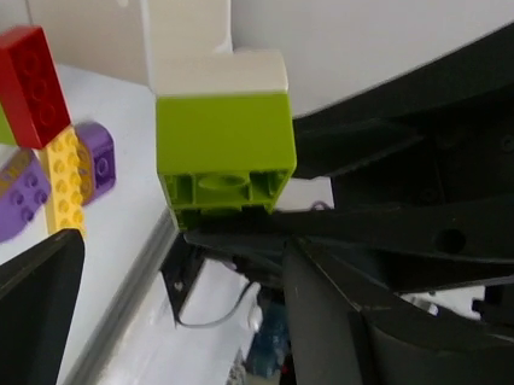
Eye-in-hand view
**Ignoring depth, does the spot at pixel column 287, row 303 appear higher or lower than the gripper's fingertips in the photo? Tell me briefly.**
The spot at pixel column 287, row 303 is lower in the photo.

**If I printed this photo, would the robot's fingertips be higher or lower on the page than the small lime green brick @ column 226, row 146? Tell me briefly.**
In the photo, the robot's fingertips appear lower than the small lime green brick @ column 226, row 146.

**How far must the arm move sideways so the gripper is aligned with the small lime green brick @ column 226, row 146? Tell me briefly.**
About 1.3 centimeters to the right, I think.

